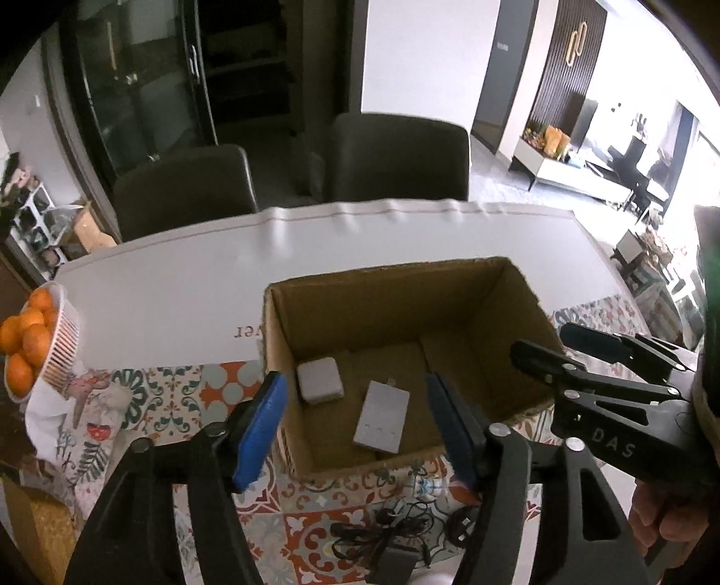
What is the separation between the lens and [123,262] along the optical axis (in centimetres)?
41.2

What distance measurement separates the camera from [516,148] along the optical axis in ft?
6.515

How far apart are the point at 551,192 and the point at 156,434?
316.1 centimetres

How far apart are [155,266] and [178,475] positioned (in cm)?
48.7

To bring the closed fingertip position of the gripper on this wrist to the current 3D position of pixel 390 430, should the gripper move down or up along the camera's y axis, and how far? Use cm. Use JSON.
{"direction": "down", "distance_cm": 9.6}

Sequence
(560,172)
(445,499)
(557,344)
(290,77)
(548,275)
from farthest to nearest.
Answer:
(560,172) → (290,77) → (548,275) → (445,499) → (557,344)

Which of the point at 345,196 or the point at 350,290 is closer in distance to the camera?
the point at 350,290

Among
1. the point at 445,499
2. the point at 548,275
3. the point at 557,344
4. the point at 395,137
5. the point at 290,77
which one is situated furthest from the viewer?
the point at 290,77

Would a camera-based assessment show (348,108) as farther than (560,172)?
No

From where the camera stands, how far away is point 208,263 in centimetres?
41.7

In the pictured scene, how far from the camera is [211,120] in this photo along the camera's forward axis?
974 mm

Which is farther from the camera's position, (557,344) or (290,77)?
(290,77)

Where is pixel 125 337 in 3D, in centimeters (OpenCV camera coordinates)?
(-37.4, 5.0, 32.9)

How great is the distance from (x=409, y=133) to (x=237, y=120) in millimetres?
2696

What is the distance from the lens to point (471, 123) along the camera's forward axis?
3.734 ft

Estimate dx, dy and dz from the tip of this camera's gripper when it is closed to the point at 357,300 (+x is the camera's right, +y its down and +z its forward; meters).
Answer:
(0.000, -0.039, 0.119)

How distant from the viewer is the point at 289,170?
5.867 feet

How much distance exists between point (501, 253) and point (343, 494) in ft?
1.543

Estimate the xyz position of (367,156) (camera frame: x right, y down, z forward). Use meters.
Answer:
(0.027, -0.364, 0.607)

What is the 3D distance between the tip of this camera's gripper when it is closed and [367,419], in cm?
16.8

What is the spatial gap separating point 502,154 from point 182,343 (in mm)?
3080

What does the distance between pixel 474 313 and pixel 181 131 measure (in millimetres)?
1508

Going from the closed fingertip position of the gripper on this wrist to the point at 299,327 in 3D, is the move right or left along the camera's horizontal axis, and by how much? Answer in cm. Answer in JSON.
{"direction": "left", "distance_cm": 5.6}

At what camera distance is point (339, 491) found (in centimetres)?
25.4

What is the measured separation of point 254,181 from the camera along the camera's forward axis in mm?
1716

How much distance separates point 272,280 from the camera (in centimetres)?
40.2

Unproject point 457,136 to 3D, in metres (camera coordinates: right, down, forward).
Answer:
(0.263, -0.441, 0.588)
